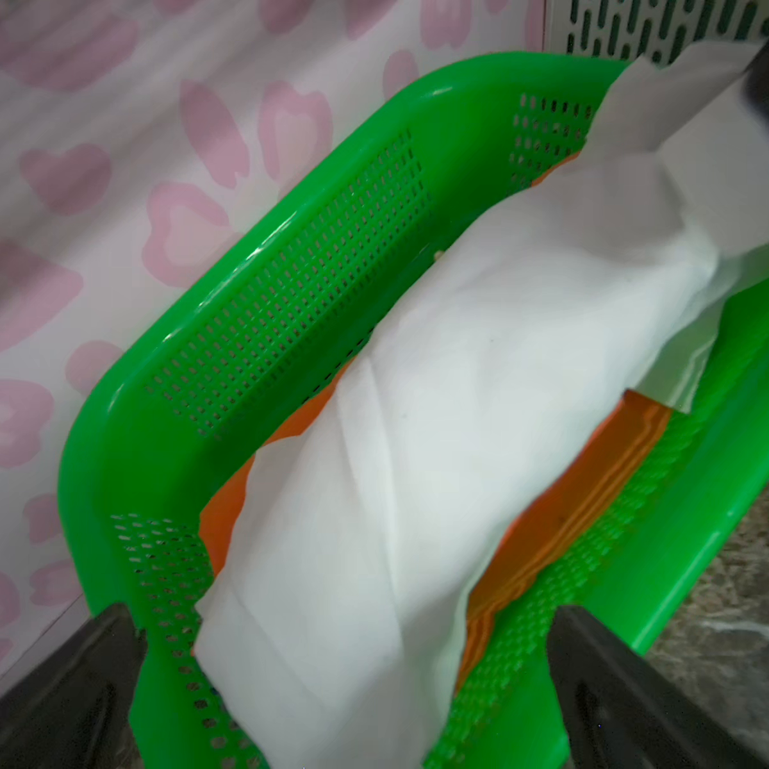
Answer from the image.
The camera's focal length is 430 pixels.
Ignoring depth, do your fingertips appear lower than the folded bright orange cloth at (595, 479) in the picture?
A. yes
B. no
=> A
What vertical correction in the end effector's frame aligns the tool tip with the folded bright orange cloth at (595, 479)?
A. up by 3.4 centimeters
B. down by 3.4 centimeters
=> B
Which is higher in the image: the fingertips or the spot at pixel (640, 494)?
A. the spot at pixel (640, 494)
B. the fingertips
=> A
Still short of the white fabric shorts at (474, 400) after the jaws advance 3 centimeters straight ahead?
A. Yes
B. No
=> A
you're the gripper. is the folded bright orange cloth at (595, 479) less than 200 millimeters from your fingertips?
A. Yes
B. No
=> A
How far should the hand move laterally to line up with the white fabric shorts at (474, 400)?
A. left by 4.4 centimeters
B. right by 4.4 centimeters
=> B
